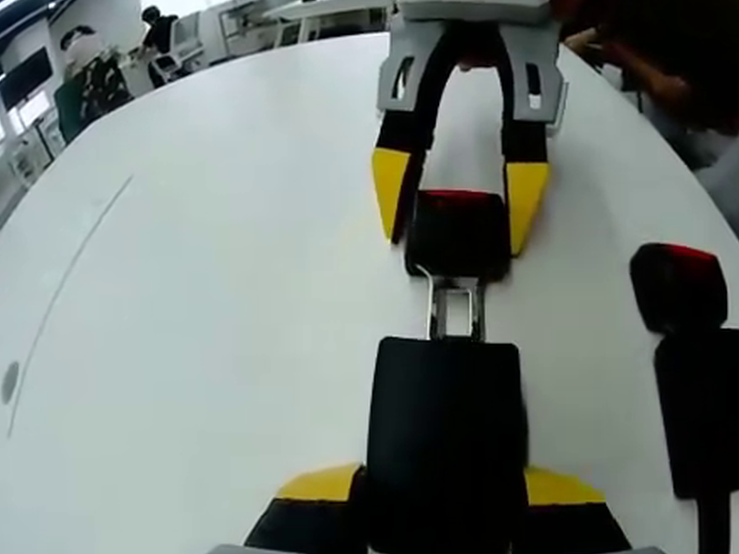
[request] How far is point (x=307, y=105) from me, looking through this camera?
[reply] ~35 cm
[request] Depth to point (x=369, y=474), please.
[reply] ~9 cm
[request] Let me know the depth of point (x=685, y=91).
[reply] ~49 cm
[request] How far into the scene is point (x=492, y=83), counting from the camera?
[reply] ~34 cm
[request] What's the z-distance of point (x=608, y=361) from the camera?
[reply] ~13 cm
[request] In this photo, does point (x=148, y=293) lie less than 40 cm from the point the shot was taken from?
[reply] yes
